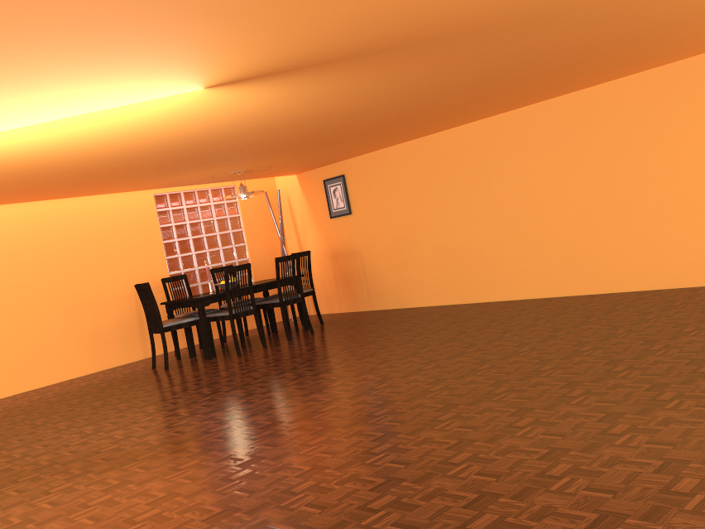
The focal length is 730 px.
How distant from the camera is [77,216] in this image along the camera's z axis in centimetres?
746

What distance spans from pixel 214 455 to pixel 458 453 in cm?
123

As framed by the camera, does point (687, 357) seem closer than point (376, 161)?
Yes

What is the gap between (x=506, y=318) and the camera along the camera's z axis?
19.2 feet

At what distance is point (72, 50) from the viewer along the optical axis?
2625mm

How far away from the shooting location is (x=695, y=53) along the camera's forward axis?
519 cm

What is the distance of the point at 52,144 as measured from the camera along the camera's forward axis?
4.26 m

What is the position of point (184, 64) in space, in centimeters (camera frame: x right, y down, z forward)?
(-70, -83, 307)

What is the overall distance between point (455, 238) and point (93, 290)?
3677 mm

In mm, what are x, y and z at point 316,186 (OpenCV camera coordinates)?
(-422, -914, 8613)

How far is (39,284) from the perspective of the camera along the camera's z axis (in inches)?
282

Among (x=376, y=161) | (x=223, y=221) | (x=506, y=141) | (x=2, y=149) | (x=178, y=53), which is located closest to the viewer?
(x=178, y=53)

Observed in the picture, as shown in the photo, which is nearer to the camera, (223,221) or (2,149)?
(2,149)

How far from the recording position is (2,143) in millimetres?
3995

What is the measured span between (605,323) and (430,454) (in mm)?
2433

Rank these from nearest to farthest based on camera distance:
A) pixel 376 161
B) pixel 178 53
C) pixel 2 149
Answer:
pixel 178 53
pixel 2 149
pixel 376 161

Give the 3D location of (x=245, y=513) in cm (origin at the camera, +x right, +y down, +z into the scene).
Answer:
(-37, 87, 260)

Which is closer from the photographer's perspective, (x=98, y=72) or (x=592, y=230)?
(x=98, y=72)

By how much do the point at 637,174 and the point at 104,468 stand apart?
4.44m

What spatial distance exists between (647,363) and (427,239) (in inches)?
160

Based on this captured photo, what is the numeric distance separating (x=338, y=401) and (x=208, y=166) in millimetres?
3221

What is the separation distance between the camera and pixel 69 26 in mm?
2376

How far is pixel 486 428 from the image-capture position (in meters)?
3.03
